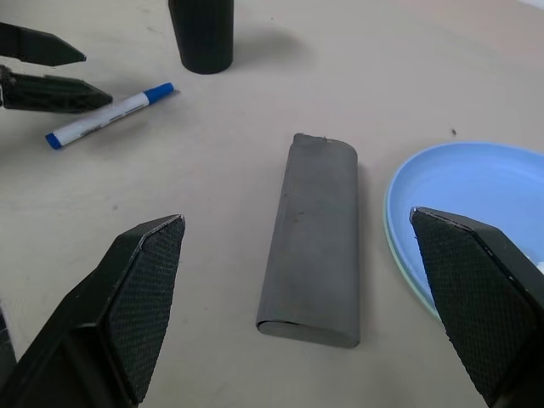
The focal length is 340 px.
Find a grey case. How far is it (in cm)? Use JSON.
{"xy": [310, 288], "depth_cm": 20.5}
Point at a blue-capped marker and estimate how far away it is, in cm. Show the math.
Location: (108, 115)
Edge pixels: (50, 143), (172, 84)
Size in the image = sqrt((172 - 50)**2 + (143 - 84)**2) = 136 px
Physical size ~ 13.2 cm
Distance from the camera = focal length * physical size / size in the image = 340 * 13.2 / 136 = 33.0 cm
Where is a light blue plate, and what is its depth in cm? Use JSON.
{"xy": [490, 183], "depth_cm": 27.7}
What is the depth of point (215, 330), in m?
0.207
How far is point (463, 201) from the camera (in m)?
0.264
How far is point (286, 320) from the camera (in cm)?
19.2
